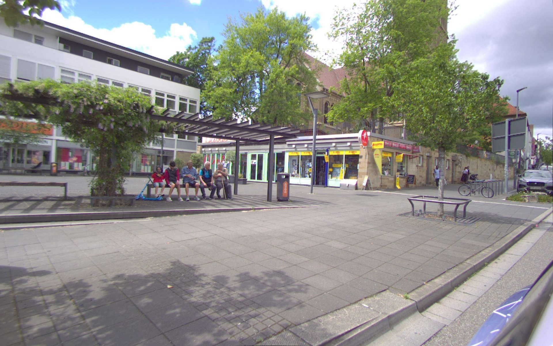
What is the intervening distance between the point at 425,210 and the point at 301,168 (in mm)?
13153

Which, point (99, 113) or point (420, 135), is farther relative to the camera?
point (420, 135)

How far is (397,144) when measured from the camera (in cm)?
2031

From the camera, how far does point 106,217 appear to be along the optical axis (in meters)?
6.36

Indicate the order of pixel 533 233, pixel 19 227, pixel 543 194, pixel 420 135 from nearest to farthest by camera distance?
pixel 19 227 < pixel 533 233 < pixel 420 135 < pixel 543 194

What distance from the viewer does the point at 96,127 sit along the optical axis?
717 cm

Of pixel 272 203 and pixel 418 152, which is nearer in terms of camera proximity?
pixel 272 203

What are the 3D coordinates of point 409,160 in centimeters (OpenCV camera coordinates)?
(1048, -71, 2187)

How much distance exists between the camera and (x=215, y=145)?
2970cm

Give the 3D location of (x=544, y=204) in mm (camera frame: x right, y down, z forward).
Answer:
(12420, 1520, 13076)

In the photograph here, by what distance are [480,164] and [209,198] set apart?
32.8 metres

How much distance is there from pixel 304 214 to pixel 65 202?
6235mm

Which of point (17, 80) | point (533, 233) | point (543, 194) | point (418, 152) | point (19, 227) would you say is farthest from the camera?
point (418, 152)

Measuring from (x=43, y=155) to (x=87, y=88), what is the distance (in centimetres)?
2886

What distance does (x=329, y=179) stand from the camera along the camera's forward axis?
20.7 metres

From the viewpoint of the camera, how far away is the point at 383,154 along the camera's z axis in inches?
771

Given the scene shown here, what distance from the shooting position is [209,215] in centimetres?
716

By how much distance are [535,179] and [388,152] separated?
9138 millimetres

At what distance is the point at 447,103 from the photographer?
7922mm

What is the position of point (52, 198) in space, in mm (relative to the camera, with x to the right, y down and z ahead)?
(-6493, 807, 8442)

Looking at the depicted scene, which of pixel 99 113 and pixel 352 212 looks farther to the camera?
pixel 352 212

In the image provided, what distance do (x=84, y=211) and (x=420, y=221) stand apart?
814cm

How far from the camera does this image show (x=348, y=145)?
779 inches
